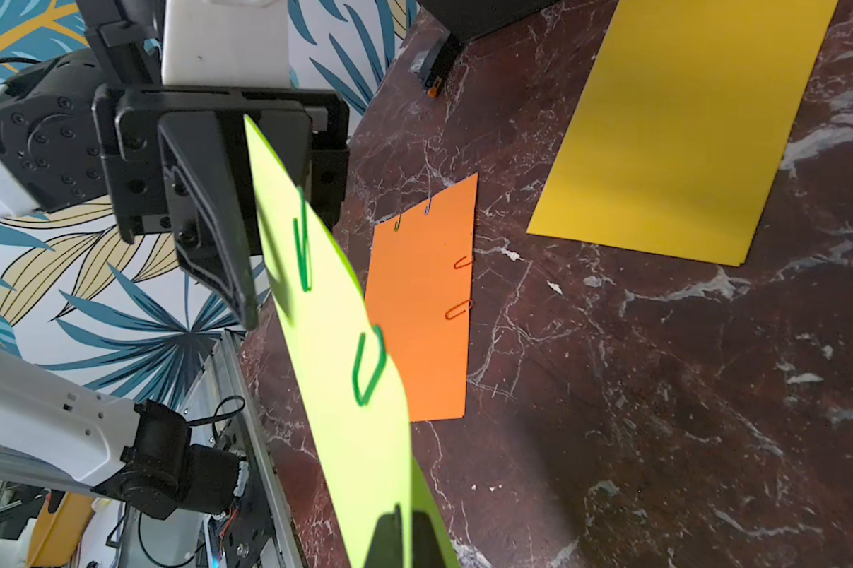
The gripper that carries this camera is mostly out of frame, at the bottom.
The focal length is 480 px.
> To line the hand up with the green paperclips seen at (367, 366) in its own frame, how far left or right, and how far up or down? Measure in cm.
Aligning the claw with the green paperclips seen at (367, 366) in the gripper frame takes 0.7 cm to the left and 2.5 cm up.
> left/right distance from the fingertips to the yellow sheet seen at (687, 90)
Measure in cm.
For the yellow sheet seen at (687, 90): 18.5 cm to the right.
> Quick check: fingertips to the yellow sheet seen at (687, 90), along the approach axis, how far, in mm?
263 mm more.
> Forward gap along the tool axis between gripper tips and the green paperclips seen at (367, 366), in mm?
Looks like 18 mm.
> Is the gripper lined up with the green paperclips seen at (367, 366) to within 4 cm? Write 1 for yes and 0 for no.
1
